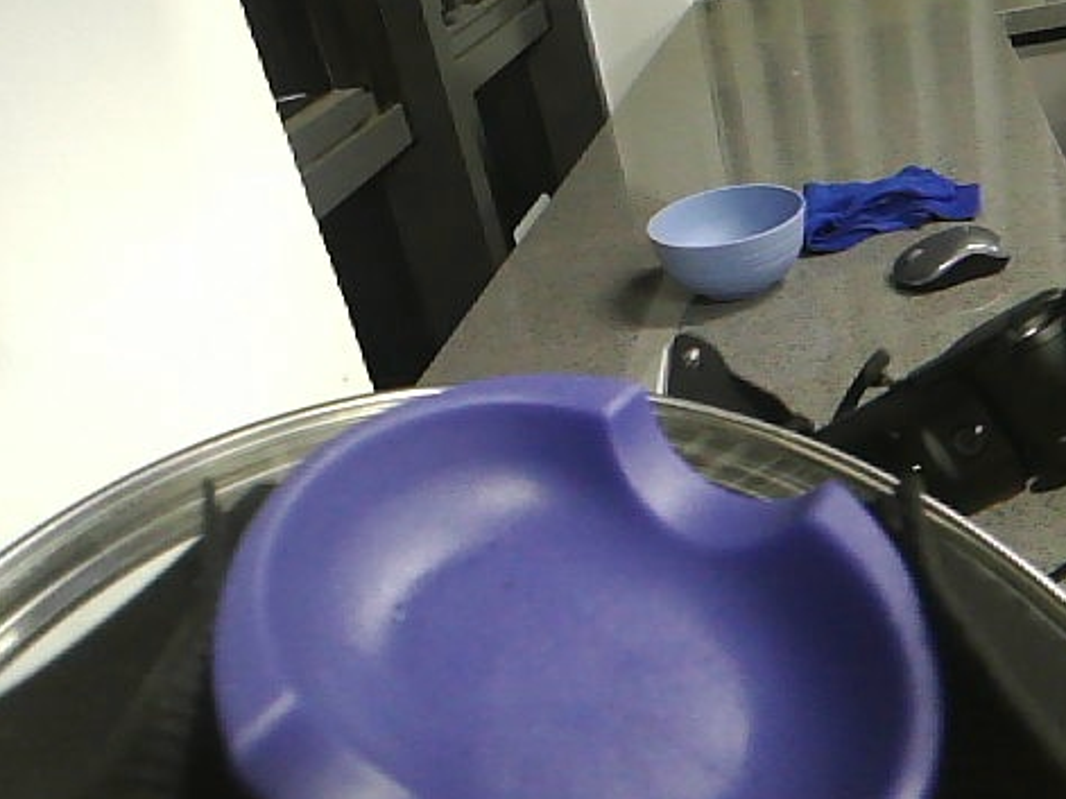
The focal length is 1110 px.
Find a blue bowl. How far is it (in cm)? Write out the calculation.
Location: (695, 236)
Endpoints: (658, 255), (801, 231)
Apparent size = √((801 - 658)² + (255 - 231)²) = 145 px
Physical size ≈ 12.6 cm
Distance from the camera = focal length · physical size / apparent size = 1110 · 12.6 / 145 = 96.5 cm
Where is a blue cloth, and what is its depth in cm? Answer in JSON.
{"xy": [845, 213], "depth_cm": 108.3}
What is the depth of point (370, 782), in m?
0.077
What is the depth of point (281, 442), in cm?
20.6
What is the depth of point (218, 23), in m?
0.783
